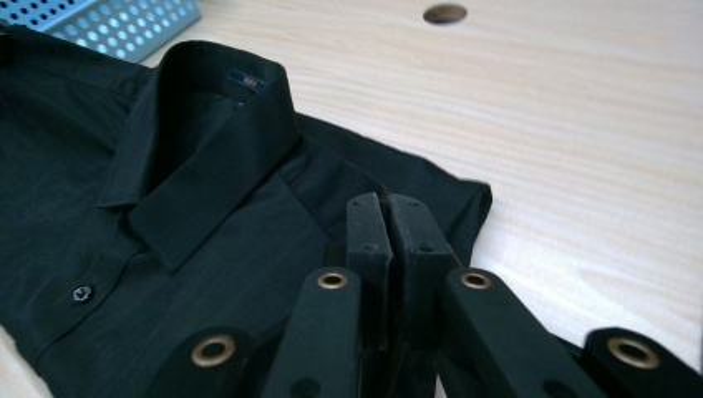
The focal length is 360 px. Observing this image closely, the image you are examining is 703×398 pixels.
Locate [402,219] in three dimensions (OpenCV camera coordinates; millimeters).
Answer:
(13, 5, 92)

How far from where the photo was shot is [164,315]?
0.661ft

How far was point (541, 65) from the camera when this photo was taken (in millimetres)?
330

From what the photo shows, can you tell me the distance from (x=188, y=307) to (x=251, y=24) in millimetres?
406

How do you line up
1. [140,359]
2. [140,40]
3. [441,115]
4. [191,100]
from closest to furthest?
[140,359]
[191,100]
[441,115]
[140,40]

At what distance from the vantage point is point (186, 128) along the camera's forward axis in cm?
26.6

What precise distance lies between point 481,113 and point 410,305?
10.43 inches

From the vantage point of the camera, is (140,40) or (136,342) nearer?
(136,342)

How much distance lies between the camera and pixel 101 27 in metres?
0.41

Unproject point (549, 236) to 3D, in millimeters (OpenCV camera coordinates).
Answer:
(127, 24, 229)

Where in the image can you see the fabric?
(189, 166)

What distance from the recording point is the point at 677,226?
0.720 ft

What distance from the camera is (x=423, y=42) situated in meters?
0.38

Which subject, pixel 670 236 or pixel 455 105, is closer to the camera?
pixel 670 236

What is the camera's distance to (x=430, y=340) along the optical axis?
0.256ft

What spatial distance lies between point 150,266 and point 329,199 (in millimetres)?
119

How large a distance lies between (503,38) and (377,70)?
0.434 feet

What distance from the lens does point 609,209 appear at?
0.767 feet
